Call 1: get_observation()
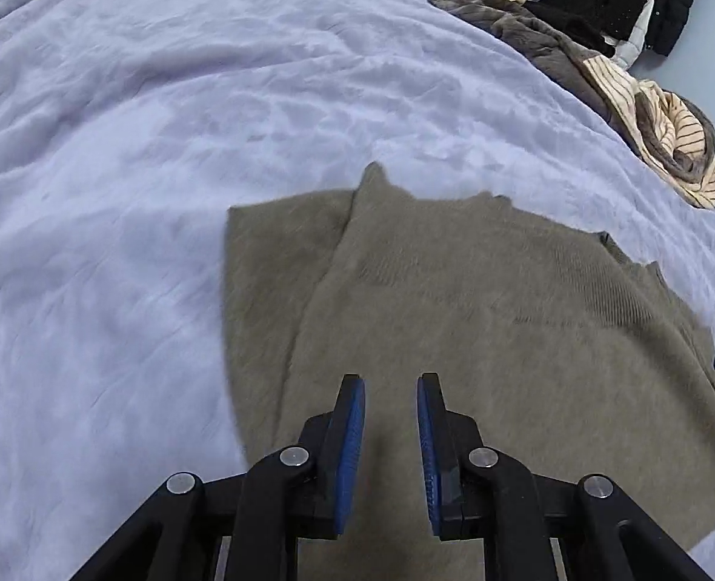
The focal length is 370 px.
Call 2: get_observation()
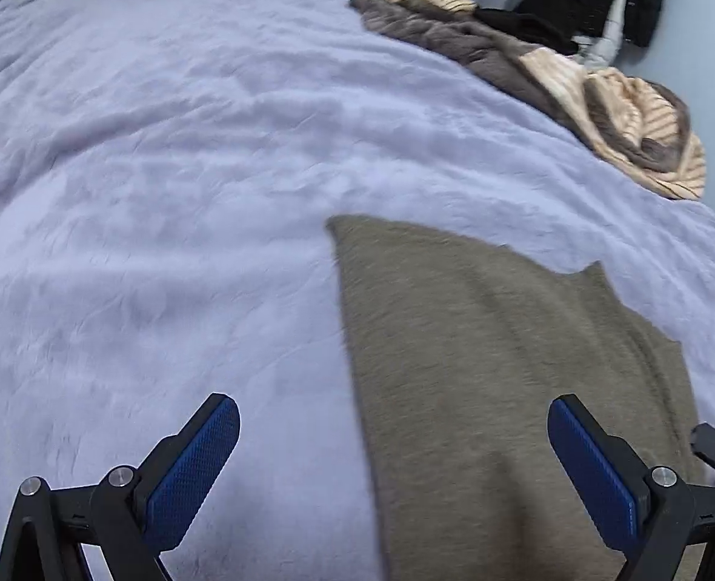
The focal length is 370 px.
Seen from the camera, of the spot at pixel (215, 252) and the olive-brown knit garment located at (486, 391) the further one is the spot at pixel (215, 252).
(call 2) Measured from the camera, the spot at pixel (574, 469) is 8.4 cm away.
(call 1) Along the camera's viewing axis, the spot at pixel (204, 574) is 5.5 cm out.
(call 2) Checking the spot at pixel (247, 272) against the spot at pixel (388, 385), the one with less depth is the spot at pixel (388, 385).
